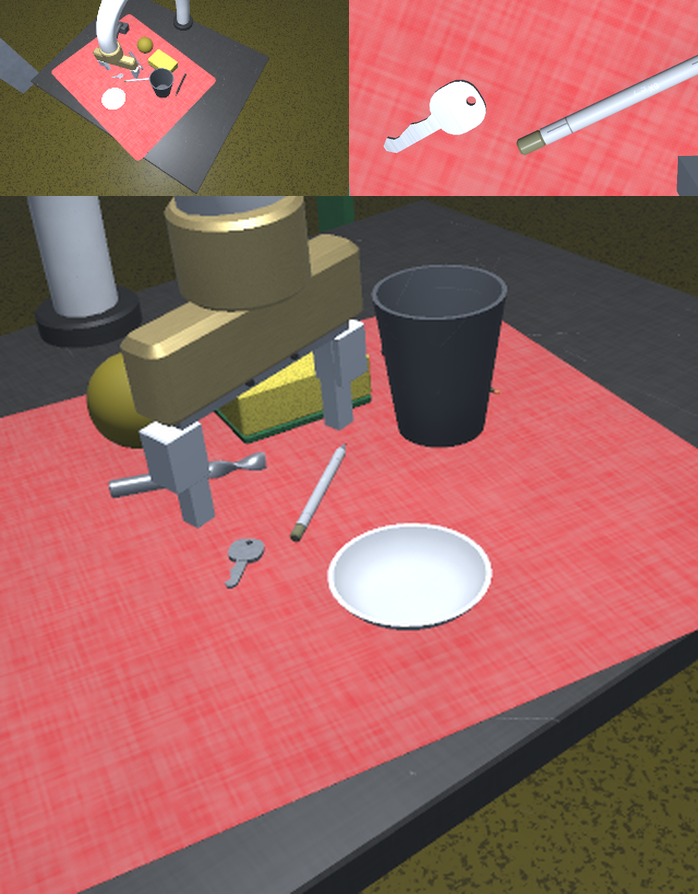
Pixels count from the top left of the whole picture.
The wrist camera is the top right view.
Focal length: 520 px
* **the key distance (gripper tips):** 2 inches
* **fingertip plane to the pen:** 2 inches
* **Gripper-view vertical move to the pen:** Up
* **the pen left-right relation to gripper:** Right
